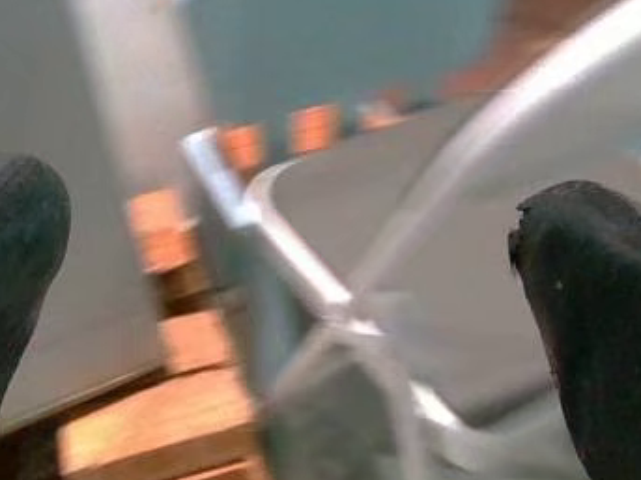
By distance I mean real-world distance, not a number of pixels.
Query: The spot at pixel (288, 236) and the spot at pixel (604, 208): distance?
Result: About 59.7cm
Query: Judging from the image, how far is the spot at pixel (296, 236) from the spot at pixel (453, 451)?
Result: About 23.3cm
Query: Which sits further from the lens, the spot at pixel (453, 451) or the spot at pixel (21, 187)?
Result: The spot at pixel (453, 451)
